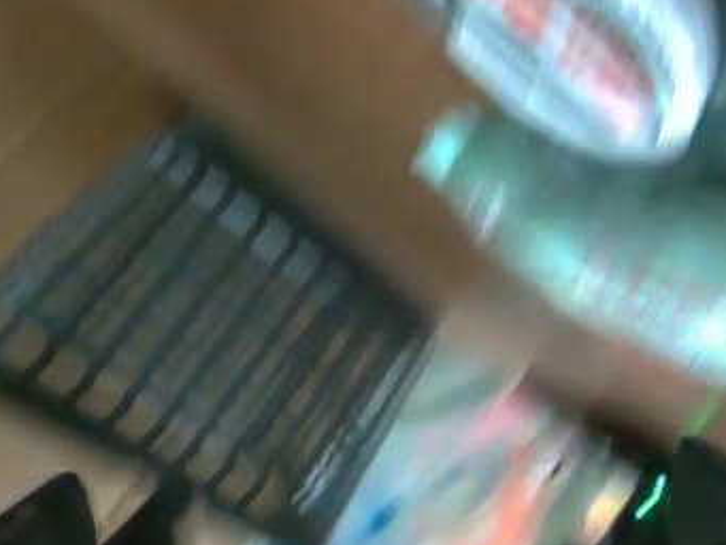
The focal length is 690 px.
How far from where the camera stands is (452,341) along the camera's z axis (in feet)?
2.566

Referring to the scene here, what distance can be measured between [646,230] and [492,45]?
0.186ft

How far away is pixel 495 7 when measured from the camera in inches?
4.53

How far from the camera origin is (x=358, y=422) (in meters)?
0.668

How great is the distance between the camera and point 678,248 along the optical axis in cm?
14.4

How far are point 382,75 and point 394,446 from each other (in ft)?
3.012

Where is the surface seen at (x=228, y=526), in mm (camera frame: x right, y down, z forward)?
(-119, 226, 617)

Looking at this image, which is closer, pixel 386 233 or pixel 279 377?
pixel 386 233

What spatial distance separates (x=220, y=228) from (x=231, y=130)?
0.272 feet

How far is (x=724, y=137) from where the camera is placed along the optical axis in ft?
0.366

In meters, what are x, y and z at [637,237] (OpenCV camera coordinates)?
(0.061, -0.008, 0.154)

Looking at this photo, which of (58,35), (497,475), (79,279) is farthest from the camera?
(497,475)

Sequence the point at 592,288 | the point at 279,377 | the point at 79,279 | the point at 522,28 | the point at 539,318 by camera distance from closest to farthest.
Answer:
the point at 522,28 < the point at 592,288 < the point at 539,318 < the point at 79,279 < the point at 279,377

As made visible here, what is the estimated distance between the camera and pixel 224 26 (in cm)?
32.8

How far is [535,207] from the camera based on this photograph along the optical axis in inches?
6.97

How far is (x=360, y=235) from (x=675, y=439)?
0.282 meters

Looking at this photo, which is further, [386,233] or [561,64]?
[386,233]

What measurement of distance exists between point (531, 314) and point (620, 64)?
326 millimetres

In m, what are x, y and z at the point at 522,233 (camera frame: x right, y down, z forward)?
(0.041, -0.010, 0.180)

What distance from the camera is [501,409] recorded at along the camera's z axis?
1.161m

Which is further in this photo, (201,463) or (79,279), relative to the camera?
(201,463)

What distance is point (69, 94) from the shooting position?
0.833m
